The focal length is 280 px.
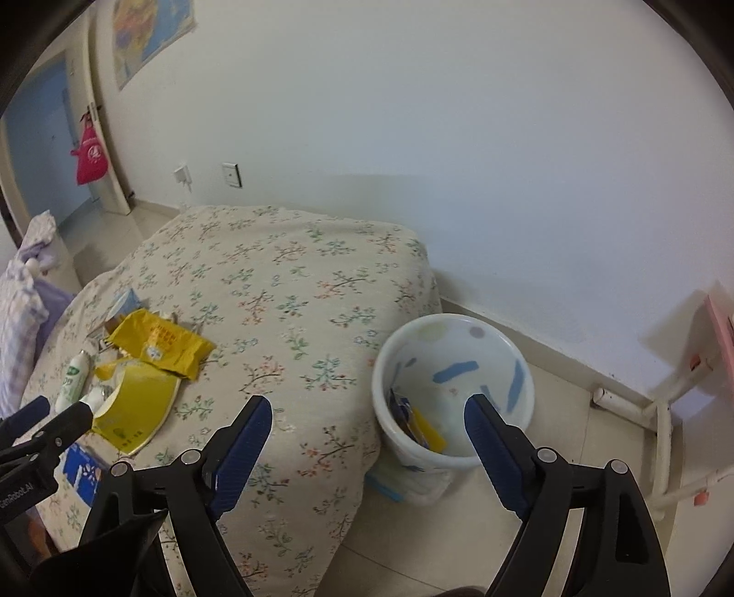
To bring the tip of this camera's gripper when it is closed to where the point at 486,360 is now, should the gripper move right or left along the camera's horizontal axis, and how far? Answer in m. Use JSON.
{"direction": "right", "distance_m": 0.159}

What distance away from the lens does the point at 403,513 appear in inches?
17.50

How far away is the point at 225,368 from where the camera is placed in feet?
0.963

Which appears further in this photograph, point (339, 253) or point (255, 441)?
point (339, 253)

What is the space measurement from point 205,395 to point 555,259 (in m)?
0.607

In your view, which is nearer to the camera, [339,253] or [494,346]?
[494,346]

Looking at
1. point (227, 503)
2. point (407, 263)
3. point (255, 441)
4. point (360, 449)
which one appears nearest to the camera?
point (227, 503)

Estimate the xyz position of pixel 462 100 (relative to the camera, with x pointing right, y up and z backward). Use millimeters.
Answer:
(157, 372, -347)

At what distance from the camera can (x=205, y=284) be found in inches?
15.17

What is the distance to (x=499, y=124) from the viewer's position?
1.137 ft

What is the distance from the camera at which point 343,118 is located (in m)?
0.478

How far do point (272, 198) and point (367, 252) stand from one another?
51.9 cm

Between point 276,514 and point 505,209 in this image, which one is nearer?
point 276,514

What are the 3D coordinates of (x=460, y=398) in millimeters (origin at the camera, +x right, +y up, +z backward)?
(155, -129, -451)

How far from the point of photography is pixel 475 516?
0.429m

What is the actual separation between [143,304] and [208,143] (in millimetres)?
703

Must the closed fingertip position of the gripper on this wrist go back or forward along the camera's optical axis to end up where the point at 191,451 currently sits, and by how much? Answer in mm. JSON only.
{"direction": "back", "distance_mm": 60}

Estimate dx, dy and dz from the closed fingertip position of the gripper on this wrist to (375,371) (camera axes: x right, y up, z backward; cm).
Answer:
(0.7, -1.6, -16.9)

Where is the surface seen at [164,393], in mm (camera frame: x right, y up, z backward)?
(-224, -78, -244)

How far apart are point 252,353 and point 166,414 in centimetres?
12.9

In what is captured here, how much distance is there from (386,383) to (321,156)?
54.1 centimetres

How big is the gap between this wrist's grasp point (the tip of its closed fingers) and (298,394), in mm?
164

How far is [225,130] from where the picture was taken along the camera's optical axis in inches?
25.16

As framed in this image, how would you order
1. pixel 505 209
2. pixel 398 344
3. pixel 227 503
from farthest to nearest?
pixel 505 209, pixel 398 344, pixel 227 503

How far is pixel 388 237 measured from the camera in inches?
17.40

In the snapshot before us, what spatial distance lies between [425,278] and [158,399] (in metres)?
0.400

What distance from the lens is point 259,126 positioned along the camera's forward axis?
1.903 ft
